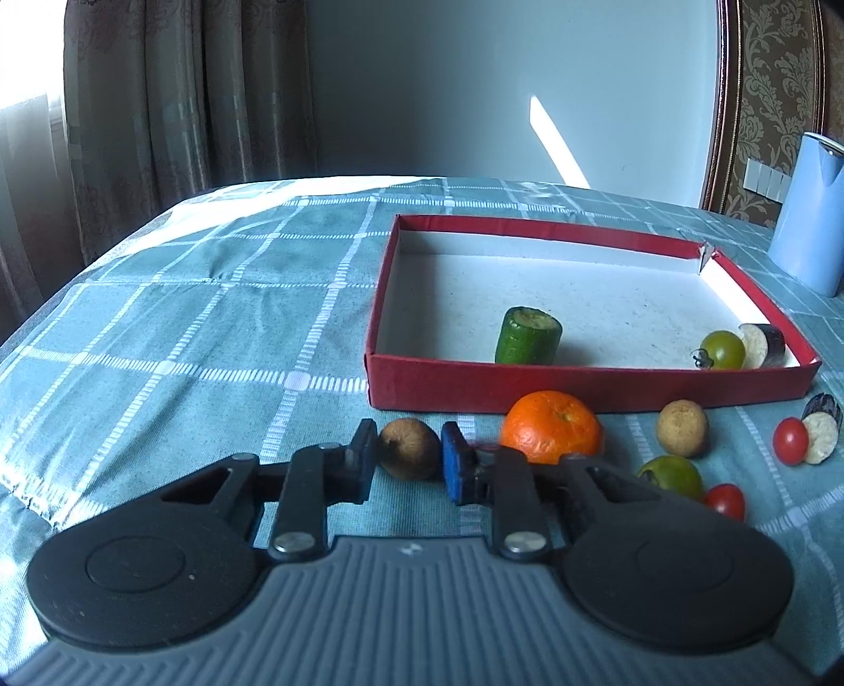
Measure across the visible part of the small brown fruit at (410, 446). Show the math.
Real size ~ 2.4 cm
Endpoints: (409, 481), (411, 417)
Apparent size = sqrt((411 - 409)**2 + (481 - 417)**2) = 64 px
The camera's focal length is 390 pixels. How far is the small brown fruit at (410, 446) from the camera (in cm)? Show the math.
Depth = focal length * real size / apparent size = 390 * 2.4 / 64 = 14.6 cm
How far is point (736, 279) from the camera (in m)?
0.263
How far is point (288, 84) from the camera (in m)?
0.981
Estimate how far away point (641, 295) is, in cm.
27.6
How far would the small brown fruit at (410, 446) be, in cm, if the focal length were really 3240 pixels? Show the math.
Depth = focal length * real size / apparent size = 3240 * 2.4 / 64 = 121.5 cm
